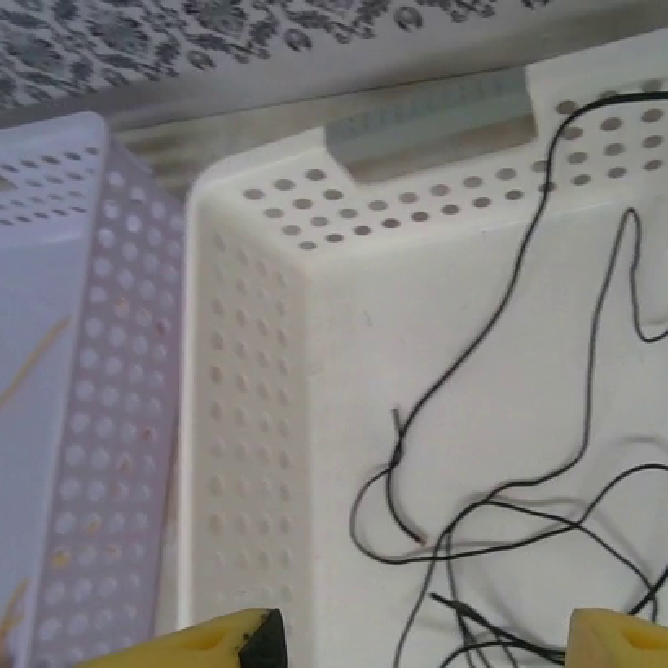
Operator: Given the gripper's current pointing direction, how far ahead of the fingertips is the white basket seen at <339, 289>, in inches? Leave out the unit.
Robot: 9.8
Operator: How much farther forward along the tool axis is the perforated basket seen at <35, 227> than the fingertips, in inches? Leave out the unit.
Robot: 13.2
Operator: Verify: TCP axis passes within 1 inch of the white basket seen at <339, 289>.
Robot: no
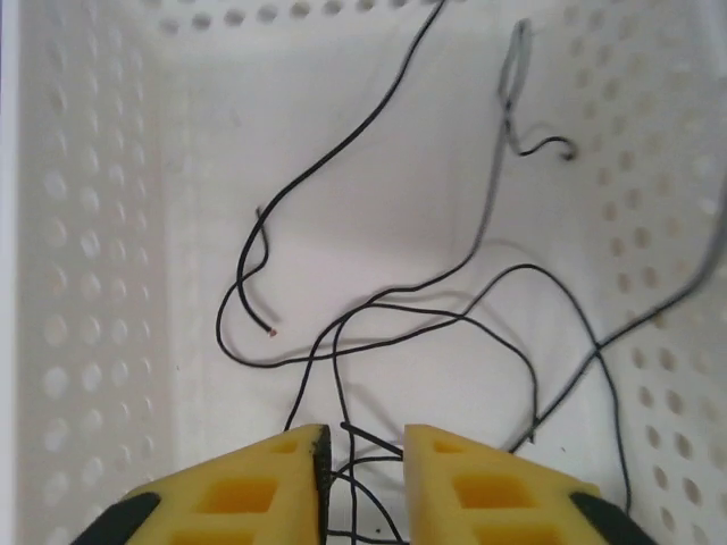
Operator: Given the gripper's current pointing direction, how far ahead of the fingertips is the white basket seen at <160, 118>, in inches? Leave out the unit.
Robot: 6.1
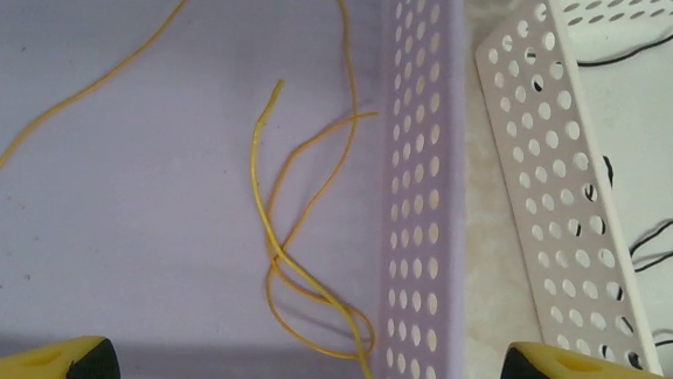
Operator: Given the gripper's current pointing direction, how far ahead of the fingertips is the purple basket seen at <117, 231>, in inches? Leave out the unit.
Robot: 5.4
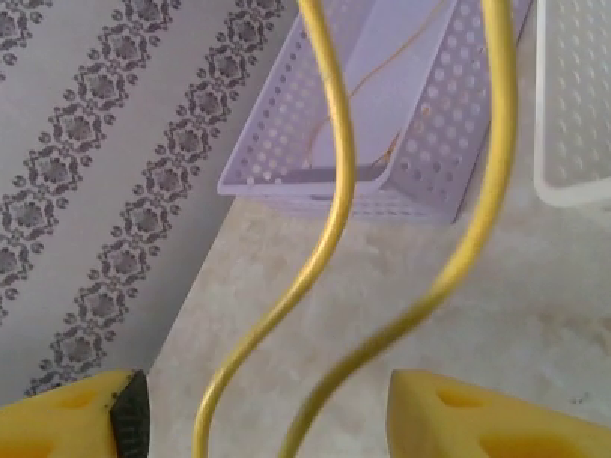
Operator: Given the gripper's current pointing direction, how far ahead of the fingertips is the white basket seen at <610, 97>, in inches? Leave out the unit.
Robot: 10.8
